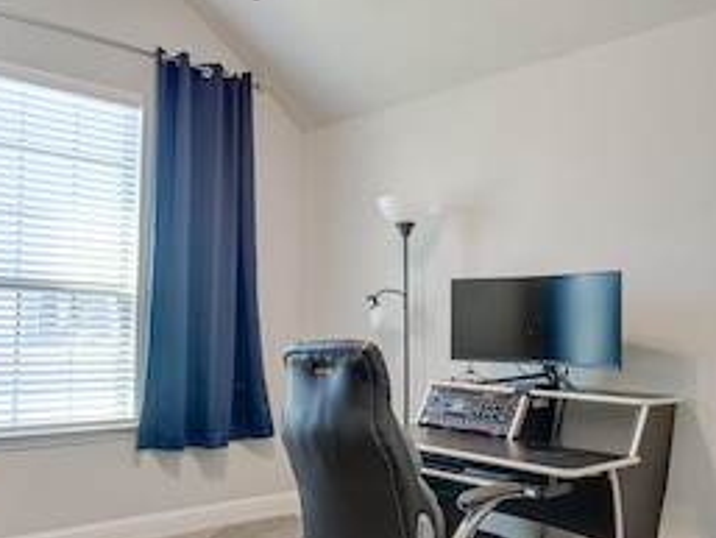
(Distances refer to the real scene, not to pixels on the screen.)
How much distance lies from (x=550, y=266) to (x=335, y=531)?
1668 millimetres

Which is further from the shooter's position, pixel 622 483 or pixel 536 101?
pixel 536 101

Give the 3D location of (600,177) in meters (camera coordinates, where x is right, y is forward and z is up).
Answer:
(1.03, 3.18, 0.38)

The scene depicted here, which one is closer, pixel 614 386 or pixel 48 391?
pixel 614 386

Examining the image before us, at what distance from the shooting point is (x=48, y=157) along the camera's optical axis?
150 inches

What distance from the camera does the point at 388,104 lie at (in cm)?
423

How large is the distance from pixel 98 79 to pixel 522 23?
2166 mm

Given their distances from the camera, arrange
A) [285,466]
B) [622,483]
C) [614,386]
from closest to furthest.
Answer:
[622,483]
[614,386]
[285,466]

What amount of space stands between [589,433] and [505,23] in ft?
5.98

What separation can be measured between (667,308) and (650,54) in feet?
3.35

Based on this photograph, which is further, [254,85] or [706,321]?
[254,85]

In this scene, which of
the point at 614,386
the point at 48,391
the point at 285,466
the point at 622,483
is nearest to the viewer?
the point at 622,483

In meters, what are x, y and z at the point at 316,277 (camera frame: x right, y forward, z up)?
(-0.26, 4.68, -0.06)

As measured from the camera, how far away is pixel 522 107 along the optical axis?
353 centimetres

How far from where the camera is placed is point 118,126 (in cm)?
406

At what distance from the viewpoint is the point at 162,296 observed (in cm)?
404

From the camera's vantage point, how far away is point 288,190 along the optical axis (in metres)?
4.73

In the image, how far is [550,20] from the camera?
3.24 m

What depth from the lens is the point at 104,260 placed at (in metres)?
3.99

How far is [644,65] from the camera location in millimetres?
3059

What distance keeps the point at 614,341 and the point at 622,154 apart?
2.65ft

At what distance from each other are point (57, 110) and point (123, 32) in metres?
0.57

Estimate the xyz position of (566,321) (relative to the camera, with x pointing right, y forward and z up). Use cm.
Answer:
(85, 302, -22)
